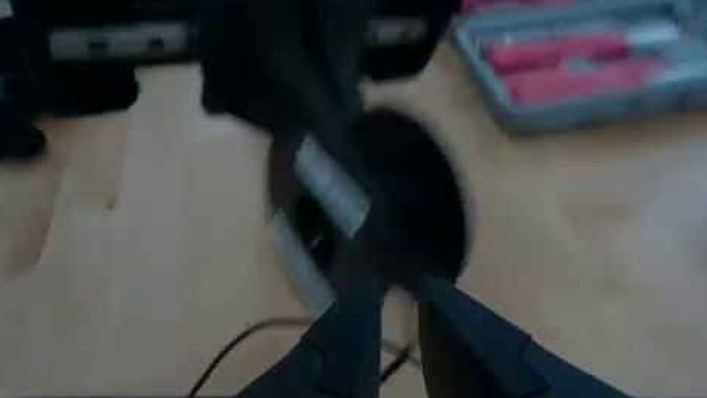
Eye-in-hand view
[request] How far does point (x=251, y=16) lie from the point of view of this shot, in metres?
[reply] Point (x=251, y=16) sits about 0.178 metres away.
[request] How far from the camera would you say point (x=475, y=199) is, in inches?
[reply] I'd estimate 11.6 inches.
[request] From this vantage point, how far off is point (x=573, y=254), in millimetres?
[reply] The camera is 261 millimetres from point (x=573, y=254).
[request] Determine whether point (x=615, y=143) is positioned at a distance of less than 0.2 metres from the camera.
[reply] Nope
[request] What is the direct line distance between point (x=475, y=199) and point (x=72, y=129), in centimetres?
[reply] Looks like 31.5 centimetres.
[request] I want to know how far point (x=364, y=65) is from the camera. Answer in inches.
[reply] Roughly 10.1 inches from the viewpoint.
